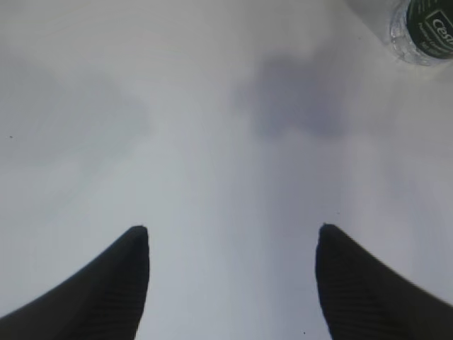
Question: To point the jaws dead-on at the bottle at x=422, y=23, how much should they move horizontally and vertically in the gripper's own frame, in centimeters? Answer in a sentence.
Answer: The gripper should go 13.5 centimeters to the right and 7.3 centimeters up.

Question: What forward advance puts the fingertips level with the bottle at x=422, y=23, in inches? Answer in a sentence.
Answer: Only counting the approach direction, the bottle at x=422, y=23 is forward of the fingertip plane by 6.5 inches.

